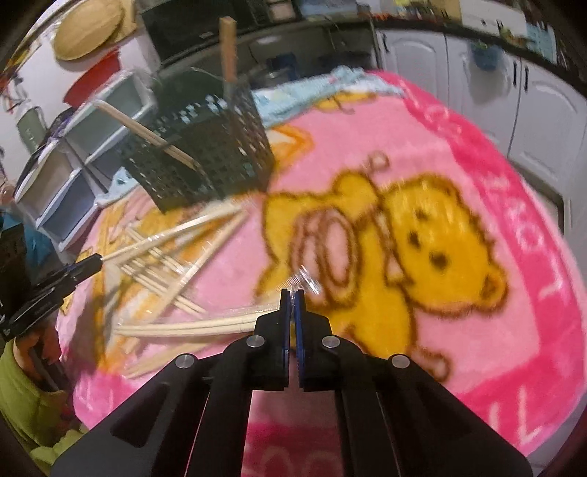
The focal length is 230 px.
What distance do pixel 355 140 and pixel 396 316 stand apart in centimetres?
22.2

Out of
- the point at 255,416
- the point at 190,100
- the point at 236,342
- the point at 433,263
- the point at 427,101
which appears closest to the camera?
the point at 236,342

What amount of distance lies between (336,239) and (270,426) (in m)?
0.151

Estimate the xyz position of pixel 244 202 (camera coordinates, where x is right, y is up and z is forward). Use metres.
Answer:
(-0.052, 0.043, 0.245)

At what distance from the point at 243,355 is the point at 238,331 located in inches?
3.34

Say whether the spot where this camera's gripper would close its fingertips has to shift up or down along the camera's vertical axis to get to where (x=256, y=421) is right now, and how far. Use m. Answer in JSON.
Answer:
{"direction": "down", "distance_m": 0.083}

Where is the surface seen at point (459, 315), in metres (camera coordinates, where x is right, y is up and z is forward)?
(0.115, -0.051, 0.116)

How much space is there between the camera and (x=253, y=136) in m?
0.217

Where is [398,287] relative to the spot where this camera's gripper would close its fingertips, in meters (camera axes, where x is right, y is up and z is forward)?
(0.075, 0.004, 0.015)

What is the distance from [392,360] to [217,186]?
9.62 inches

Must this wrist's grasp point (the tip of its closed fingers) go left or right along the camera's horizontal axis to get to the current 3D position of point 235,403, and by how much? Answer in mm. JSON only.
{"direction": "left", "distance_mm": 17}

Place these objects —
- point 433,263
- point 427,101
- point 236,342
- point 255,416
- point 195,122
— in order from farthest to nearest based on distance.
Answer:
point 427,101 → point 195,122 → point 433,263 → point 255,416 → point 236,342

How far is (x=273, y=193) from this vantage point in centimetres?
24.1

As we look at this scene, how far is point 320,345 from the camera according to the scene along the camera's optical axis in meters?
0.076

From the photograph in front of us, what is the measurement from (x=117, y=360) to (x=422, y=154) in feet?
1.353

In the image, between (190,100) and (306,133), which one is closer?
(190,100)

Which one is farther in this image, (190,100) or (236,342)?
(190,100)

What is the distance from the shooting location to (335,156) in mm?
251

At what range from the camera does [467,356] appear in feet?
0.321

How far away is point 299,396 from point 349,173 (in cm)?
20.9

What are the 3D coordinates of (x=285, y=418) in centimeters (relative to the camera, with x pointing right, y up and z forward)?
(-0.4, -11.3, 11.1)

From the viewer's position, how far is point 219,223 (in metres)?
0.237

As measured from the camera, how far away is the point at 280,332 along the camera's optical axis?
0.272 ft

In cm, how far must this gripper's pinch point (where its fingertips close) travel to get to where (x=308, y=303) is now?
3.1

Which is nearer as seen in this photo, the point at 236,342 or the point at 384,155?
the point at 236,342

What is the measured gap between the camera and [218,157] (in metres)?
0.215

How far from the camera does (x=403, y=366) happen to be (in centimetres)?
6.2
